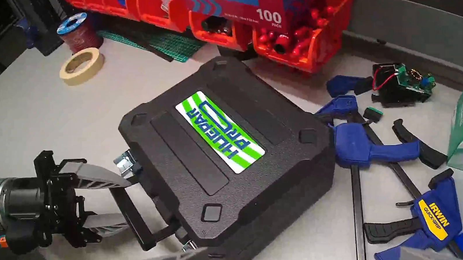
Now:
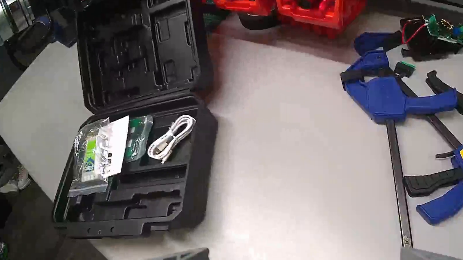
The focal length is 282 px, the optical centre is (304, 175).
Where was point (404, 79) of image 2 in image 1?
[371, 125]
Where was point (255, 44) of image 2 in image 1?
hidden
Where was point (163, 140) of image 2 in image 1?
moved
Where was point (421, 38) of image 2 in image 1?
[391, 86]
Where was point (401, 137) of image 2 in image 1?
[364, 182]
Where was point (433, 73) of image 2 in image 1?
[399, 121]
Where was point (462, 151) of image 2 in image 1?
[421, 202]
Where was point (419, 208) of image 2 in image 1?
[376, 255]
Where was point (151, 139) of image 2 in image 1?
moved
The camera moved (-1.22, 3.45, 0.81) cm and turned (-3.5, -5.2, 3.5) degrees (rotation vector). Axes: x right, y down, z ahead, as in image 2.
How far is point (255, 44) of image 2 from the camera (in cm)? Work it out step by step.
Match in image 1: hidden, so can't triangulate
Depth ≈ 56.2 cm
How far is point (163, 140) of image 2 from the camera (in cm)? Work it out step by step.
Match in image 1: it moved, so can't triangulate
Depth ≈ 42.4 cm
